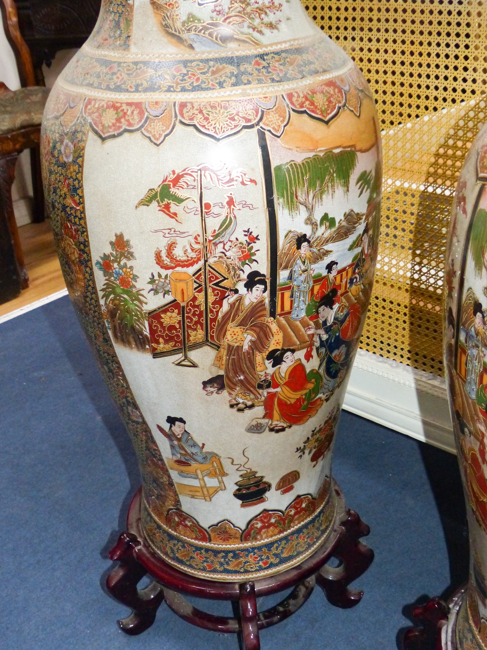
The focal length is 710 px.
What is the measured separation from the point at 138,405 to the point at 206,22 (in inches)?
22.7

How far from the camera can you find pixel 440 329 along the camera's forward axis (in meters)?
1.65

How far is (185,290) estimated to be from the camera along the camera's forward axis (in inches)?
37.8

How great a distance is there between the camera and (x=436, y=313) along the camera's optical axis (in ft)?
5.37

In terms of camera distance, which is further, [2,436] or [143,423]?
[2,436]

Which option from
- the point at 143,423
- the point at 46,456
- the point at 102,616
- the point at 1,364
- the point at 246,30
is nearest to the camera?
the point at 246,30

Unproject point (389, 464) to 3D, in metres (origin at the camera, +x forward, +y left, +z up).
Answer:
(1.75, -0.36, -0.35)

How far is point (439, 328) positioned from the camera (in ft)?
5.39

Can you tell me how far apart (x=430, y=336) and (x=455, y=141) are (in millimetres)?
474

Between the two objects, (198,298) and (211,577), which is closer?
(198,298)

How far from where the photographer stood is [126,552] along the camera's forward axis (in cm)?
132

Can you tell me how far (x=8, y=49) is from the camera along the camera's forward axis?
3182mm

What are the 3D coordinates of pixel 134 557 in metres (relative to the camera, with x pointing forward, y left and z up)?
(1.33, 0.20, -0.43)

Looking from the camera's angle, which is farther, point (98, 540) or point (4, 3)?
point (4, 3)

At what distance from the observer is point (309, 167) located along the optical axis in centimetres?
93

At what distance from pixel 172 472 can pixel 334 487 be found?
0.41m

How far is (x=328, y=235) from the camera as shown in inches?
38.5

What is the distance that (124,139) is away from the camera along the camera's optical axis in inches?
36.1

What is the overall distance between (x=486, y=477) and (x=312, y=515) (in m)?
0.47

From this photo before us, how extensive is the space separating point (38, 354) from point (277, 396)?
1.45 metres

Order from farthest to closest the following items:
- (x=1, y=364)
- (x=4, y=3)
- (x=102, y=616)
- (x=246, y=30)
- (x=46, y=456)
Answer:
(x=4, y=3), (x=1, y=364), (x=46, y=456), (x=102, y=616), (x=246, y=30)

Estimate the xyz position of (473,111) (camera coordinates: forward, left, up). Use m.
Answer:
(1.38, -0.45, 0.42)

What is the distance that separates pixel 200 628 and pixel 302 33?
1087mm
